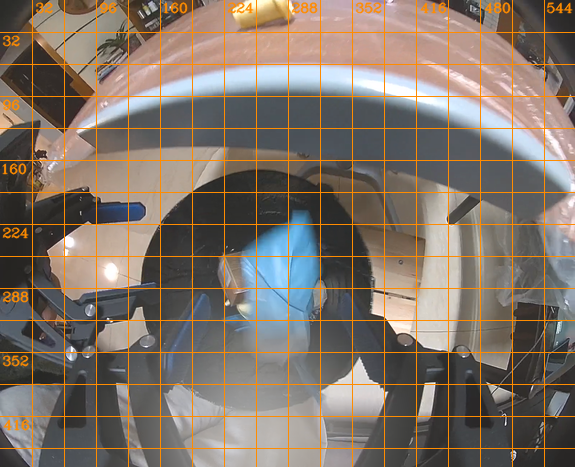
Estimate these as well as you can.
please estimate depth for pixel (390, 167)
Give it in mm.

74

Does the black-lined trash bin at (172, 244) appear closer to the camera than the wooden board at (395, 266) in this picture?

yes

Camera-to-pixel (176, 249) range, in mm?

237

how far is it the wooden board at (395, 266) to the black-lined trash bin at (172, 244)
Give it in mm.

378

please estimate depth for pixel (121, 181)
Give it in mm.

1087

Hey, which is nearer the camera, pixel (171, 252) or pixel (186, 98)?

pixel (186, 98)

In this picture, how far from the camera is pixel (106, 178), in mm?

1143

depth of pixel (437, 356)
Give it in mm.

64

